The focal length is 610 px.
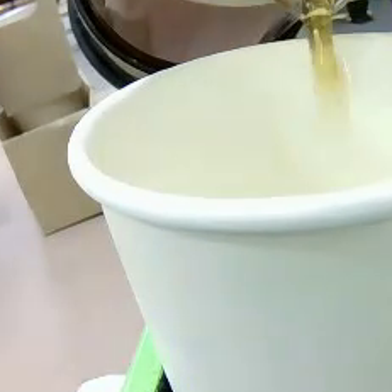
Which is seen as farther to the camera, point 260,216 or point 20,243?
point 20,243

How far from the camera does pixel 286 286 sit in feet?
0.241

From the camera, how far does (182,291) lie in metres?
0.082

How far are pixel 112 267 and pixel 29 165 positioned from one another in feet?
0.393

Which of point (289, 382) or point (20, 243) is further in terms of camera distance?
point (20, 243)

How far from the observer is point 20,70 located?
55.7 centimetres

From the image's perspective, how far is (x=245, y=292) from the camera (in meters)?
0.076

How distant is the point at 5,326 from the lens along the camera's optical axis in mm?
424

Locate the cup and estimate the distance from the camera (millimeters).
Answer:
(316, 282), 72 millimeters

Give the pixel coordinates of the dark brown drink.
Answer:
(326,53)

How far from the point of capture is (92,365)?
36.3 centimetres

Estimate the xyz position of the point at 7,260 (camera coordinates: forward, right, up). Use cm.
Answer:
(51.0, -16.1, -5.5)

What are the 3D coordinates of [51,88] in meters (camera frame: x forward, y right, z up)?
(0.582, -0.141, 0.100)

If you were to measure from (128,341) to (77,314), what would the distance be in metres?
0.056

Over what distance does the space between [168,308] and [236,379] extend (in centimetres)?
1.4

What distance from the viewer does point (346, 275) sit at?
0.072m

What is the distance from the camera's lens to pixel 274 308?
0.249ft

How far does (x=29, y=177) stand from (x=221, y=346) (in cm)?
45.4
